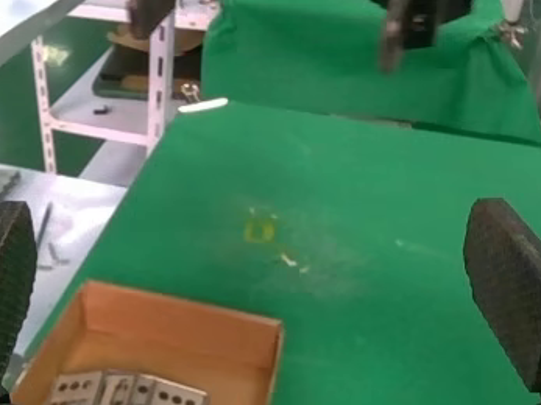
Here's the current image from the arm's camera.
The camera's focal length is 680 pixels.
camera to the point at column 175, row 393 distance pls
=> 54.7 centimetres
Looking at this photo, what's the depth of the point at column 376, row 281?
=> 70.1 centimetres
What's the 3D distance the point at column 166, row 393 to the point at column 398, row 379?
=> 20.2 centimetres
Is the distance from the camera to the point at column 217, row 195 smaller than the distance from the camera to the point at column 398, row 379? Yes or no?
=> no
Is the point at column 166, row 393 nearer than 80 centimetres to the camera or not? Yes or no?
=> yes
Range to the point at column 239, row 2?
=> 138.5 centimetres
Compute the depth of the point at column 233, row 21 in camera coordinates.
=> 140.6 centimetres
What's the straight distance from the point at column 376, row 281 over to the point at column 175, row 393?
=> 25.0 centimetres
